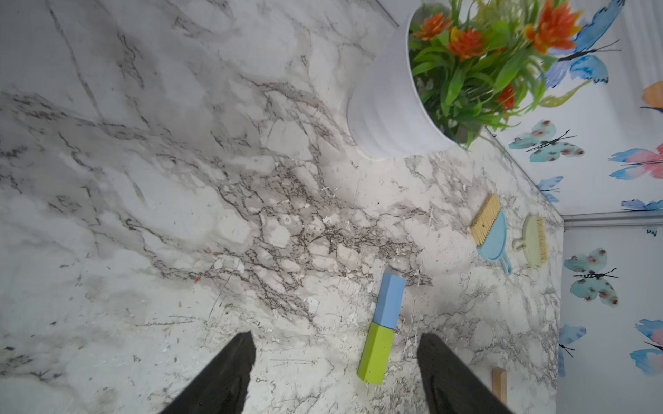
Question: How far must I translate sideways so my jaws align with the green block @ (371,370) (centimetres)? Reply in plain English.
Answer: Best guess: 4.3 centimetres to the right.

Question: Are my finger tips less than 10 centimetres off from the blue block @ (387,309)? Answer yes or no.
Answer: No

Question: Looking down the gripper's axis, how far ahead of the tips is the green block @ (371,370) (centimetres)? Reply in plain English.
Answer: Still 10.1 centimetres.

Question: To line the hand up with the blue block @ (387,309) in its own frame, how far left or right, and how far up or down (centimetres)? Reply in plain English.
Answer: It's 6.7 centimetres to the right and 14.6 centimetres down in the gripper's frame.

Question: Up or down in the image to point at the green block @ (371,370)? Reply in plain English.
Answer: Down, as the camera sees it.

